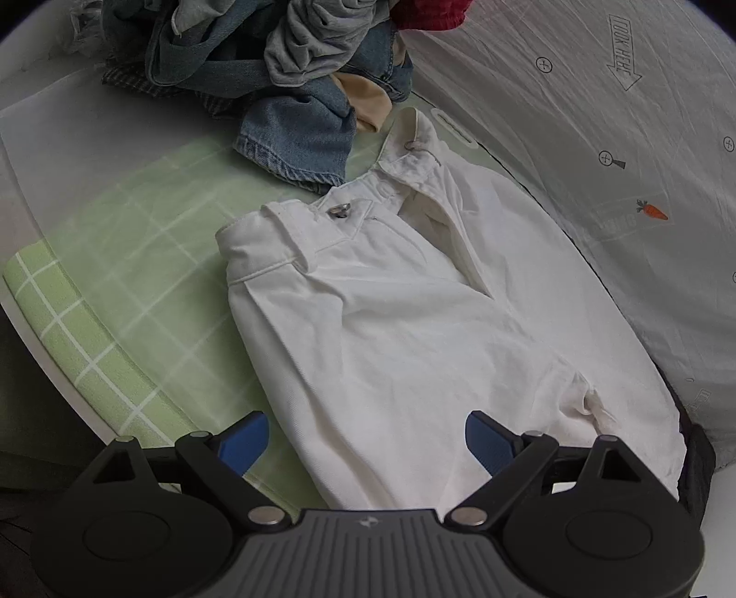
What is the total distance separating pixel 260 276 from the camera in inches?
6.98

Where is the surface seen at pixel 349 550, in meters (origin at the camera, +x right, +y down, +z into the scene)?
(-0.003, 0.038, 0.052)

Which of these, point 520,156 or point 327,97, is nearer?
point 327,97

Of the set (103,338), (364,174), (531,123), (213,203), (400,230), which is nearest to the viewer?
(103,338)

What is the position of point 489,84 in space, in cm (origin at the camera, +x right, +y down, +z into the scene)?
(20.7, -42.5, 43.7)

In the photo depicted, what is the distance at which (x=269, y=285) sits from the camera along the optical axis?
178 millimetres

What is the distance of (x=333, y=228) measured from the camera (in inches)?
8.11

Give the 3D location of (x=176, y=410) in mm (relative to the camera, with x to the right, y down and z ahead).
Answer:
(-107, 42, 169)

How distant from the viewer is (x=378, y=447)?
7.46 inches

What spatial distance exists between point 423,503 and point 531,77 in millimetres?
623

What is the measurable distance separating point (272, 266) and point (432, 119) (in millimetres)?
439

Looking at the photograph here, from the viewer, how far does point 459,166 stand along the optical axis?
0.358 m

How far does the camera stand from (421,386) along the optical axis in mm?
228

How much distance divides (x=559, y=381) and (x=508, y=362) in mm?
61

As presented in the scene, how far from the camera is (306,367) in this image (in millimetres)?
174

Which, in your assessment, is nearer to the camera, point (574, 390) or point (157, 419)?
point (157, 419)

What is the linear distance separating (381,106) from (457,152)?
0.589 ft

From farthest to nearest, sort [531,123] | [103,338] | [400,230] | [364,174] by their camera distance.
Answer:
[531,123]
[364,174]
[400,230]
[103,338]

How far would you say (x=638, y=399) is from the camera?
0.419 m

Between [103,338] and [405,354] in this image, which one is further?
[405,354]

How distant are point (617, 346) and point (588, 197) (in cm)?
28.8

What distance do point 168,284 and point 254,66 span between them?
7.37 inches

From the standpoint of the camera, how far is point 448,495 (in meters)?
0.225
